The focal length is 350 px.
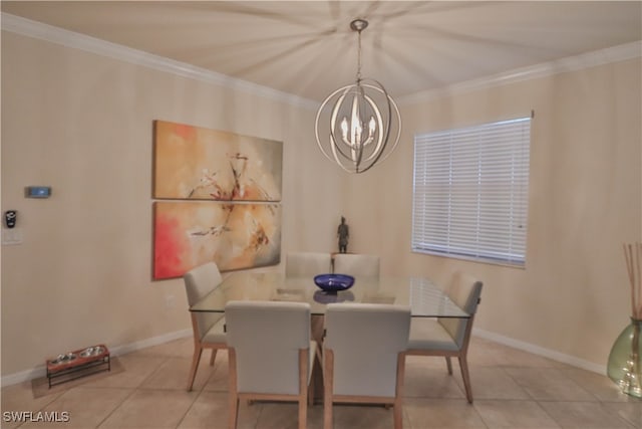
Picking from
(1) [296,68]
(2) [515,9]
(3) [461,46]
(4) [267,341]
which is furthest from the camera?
(1) [296,68]

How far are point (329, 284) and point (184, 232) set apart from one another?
1.63 m

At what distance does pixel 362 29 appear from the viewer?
8.25 feet

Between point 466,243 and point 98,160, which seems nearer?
point 98,160

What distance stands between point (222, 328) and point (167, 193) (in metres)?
1.41

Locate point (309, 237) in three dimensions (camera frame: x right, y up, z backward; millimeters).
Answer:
(-149, -298, -4527)

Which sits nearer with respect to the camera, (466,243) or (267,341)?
(267,341)

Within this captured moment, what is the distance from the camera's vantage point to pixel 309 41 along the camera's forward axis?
275 cm

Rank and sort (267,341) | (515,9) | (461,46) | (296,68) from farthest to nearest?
1. (296,68)
2. (461,46)
3. (515,9)
4. (267,341)

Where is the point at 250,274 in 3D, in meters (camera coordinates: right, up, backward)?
(-0.61, -0.52, -3.04)

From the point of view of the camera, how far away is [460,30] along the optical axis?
252 centimetres

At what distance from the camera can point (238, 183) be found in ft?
12.3

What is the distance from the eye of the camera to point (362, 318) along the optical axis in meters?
1.80

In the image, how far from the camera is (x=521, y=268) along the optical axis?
3.35m

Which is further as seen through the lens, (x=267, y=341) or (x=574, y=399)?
(x=574, y=399)

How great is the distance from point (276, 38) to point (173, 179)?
61.1 inches

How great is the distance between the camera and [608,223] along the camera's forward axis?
9.29 feet

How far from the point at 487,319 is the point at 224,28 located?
359 centimetres

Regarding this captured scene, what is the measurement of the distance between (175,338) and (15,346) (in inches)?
47.1

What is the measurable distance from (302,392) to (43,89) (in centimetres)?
279

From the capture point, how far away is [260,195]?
3939 millimetres

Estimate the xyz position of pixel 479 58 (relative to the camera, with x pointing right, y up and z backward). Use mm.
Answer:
(1377, 1346, -3035)

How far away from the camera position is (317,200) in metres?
4.59
